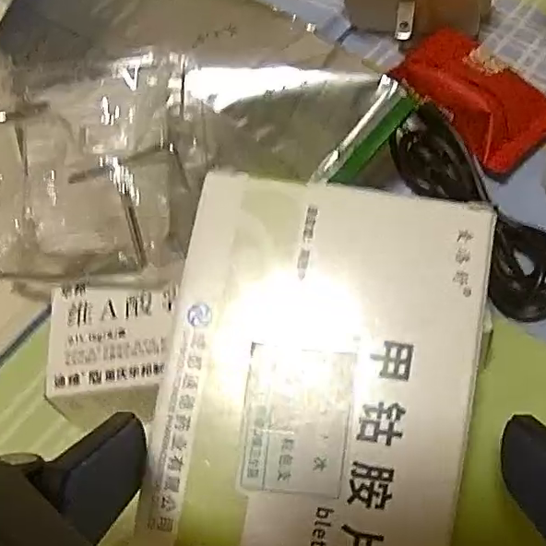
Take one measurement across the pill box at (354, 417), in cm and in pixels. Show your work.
True span ≈ 6.9 cm
Edge pixels: (160, 386), (465, 436)
Span in the image = √((465 - 160)² + (436 - 386)²) = 309 px
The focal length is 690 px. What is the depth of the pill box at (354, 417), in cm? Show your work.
Distance from the camera = focal length · true span / span in the image = 690 · 6.9 / 309 = 15.4 cm
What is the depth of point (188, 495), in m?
0.14
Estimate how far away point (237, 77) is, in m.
0.21
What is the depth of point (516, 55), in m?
0.27
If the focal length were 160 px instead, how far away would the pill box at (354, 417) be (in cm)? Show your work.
Distance from the camera = focal length · true span / span in the image = 160 · 6.9 / 309 = 3.6 cm
